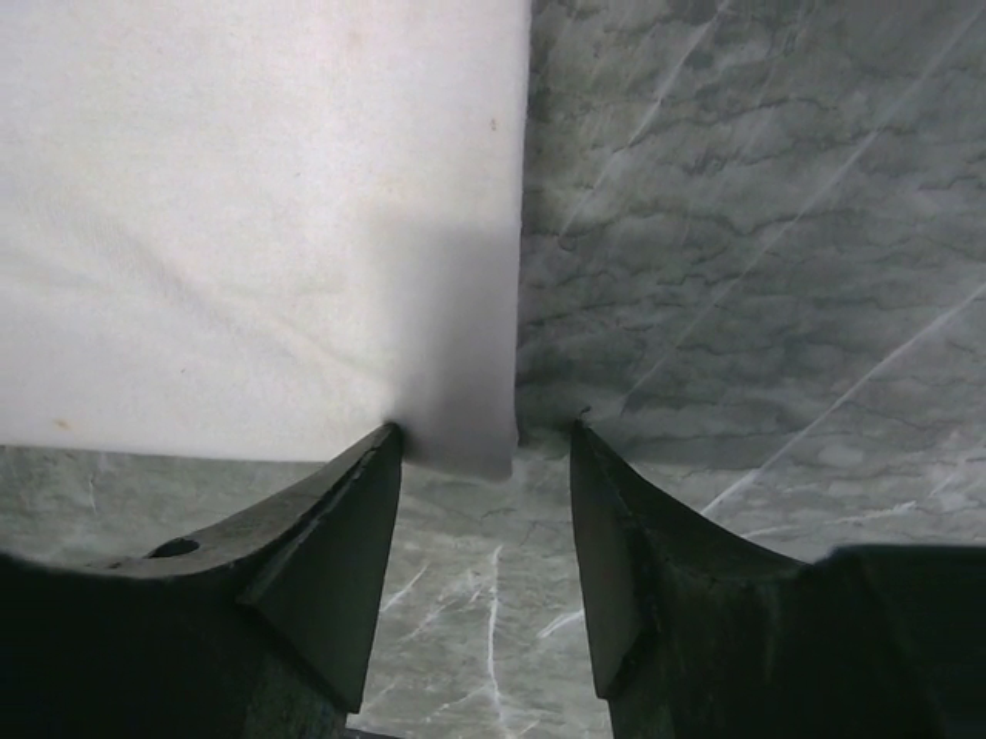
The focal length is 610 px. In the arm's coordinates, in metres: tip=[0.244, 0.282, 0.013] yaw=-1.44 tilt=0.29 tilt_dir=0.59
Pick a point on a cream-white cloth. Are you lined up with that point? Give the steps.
Cream-white cloth: pixel (262, 193)
Going straight down, the gripper lands at: (483, 441)
Error right in the picture ~ -0.038 m
Error up in the picture ~ 0.064 m
Picture right, in the arm's axes = (cos(yaw), sin(yaw)) = (cos(-1.44), sin(-1.44)) = (0.130, -0.991)
Picture up, in the arm's axes = (-sin(yaw), cos(yaw)) = (0.991, 0.130)
Move = error right * picture right + error up * picture up = -0.038 * (0.130, -0.991) + 0.064 * (0.991, 0.130) = (0.058, 0.046) m
Target = tip + move = (0.244, 0.282) + (0.058, 0.046) = (0.302, 0.328) m
Length of the move = sqrt(0.058**2 + 0.046**2) = 0.074 m
Lined up (within 0.02 m)? 0.074 >= 0.02, so no
